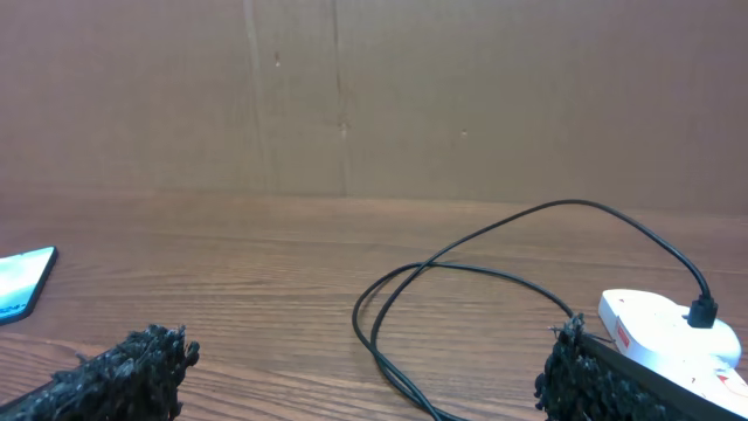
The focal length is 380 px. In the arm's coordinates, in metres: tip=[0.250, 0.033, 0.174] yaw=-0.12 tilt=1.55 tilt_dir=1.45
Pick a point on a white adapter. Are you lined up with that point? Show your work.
White adapter: at (692, 354)
Going straight down, the gripper lands: below the image
Offset right in the image ≈ 0.211 m
Offset up in the image ≈ 0.115 m
Image right, in the arm's axes = (cos(yaw), sin(yaw)) = (cos(-0.12), sin(-0.12)) = (0.993, -0.120)
Image up, in the arm's axes = (-sin(yaw), cos(yaw)) = (0.120, 0.993)
Move = offset right * image right + offset up * image up = 0.211 * (0.993, -0.120) + 0.115 * (0.120, 0.993) = (0.223, 0.089) m
Target = tip + move = (0.250, 0.033) + (0.223, 0.089) = (0.473, 0.122) m
Distance to move = sqrt(0.223^2 + 0.089^2) = 0.240 m
Lined up (within 0.02 m)? 0.240 >= 0.02, so no
